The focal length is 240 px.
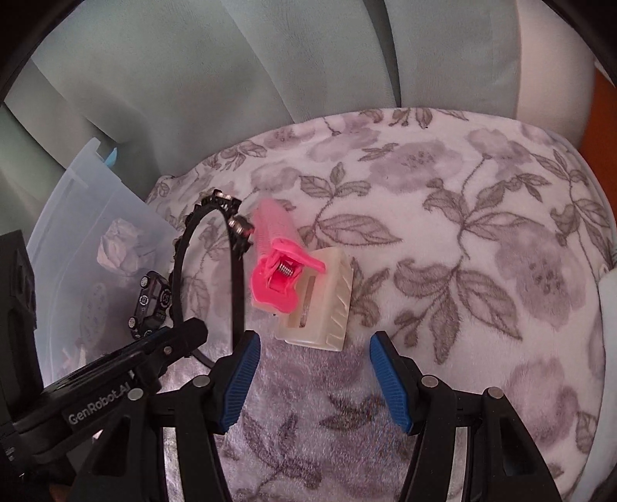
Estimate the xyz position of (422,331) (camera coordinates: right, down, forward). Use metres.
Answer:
(0.058, 0.031, 0.112)

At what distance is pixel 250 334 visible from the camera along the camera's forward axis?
10.8 cm

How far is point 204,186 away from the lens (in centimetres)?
28.5

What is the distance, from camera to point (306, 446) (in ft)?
0.355

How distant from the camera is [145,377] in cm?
9.7

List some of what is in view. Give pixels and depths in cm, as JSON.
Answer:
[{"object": "floral blanket", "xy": [463, 232], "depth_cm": 12.3}, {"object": "pink clip", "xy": [278, 270], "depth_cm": 11.3}]

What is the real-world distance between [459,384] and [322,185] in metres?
0.171

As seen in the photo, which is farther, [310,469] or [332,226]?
[332,226]

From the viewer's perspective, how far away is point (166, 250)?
240 millimetres

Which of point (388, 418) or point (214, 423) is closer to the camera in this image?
point (214, 423)

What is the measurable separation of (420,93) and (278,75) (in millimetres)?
132

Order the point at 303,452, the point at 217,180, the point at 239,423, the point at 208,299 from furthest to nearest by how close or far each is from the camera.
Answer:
the point at 217,180
the point at 208,299
the point at 239,423
the point at 303,452

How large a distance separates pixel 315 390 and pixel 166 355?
0.089m

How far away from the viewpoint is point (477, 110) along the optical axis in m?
0.151

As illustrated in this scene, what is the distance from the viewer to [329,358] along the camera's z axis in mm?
127

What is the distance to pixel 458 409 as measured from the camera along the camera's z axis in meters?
0.062

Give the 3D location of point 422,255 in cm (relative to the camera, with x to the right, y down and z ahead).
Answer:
(6.5, -1.0, 12.9)

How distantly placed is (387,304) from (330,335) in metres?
0.038
